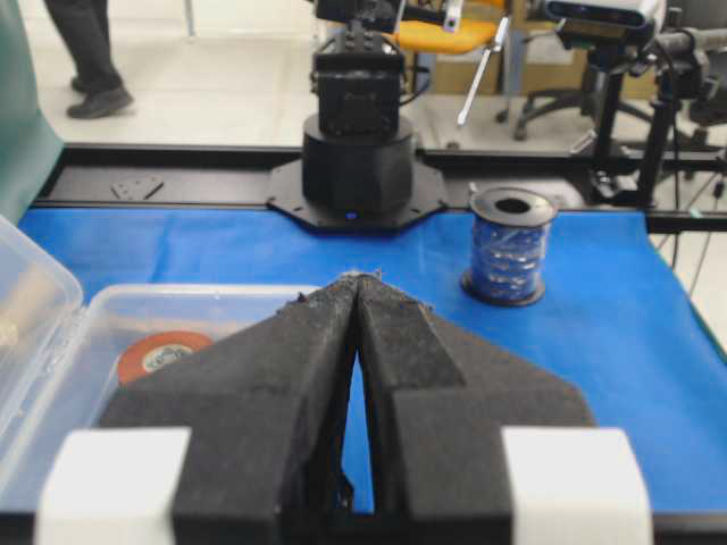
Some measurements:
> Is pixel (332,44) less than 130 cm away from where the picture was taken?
Yep
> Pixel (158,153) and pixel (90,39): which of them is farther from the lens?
pixel (90,39)
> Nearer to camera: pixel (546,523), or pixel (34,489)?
pixel (546,523)
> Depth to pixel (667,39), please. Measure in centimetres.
71.9
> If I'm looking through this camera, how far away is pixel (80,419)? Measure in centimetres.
46.9
